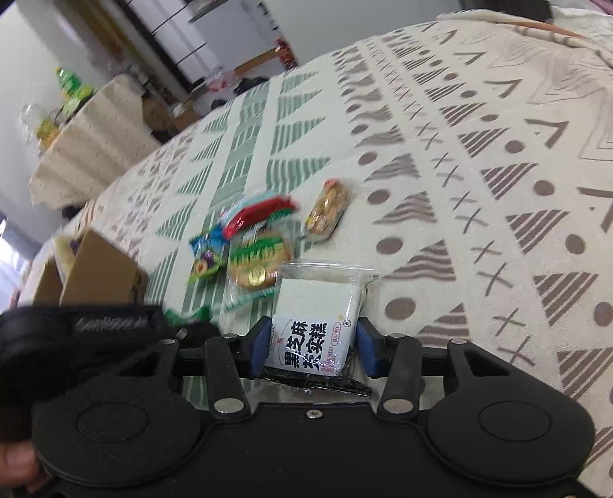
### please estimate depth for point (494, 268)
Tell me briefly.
The camera is 137mm from point (494, 268).

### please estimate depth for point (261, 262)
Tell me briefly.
The camera is 198mm from point (261, 262).

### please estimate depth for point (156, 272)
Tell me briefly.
The camera is 290mm from point (156, 272).

